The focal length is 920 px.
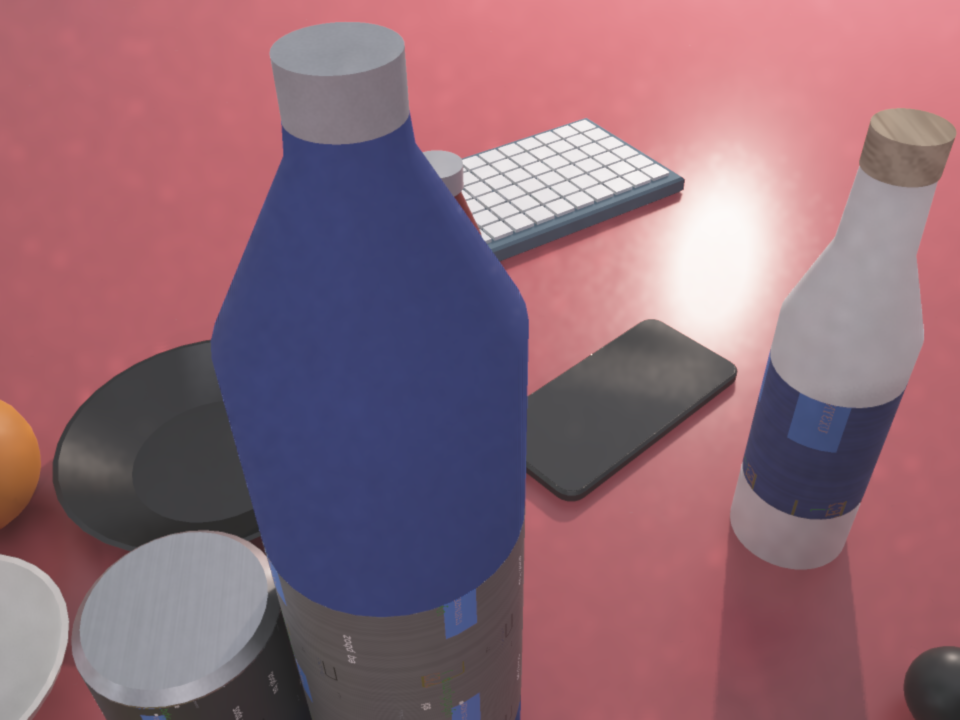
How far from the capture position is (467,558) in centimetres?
26.9

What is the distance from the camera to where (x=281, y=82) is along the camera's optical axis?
20.0cm

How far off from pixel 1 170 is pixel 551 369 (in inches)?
21.00

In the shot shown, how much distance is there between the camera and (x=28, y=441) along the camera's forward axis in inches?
19.05

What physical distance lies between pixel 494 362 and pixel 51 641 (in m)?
0.31

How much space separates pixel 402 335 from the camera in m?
0.22

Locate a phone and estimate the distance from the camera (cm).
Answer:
(618, 406), 55.0 cm

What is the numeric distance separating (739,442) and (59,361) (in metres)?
0.44

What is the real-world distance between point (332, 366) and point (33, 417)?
1.380ft

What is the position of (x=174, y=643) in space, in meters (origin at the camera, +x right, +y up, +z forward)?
(-0.106, -0.099, 0.320)

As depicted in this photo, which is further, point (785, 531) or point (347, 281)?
point (785, 531)

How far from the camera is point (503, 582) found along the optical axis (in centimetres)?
29.5

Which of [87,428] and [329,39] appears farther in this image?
[87,428]

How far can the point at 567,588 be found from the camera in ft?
1.52

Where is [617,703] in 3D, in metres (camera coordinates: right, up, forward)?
(0.062, -0.156, 0.417)

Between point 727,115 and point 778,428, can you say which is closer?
point 778,428

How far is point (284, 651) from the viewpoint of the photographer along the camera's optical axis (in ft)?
1.12

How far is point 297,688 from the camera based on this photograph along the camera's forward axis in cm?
36.3
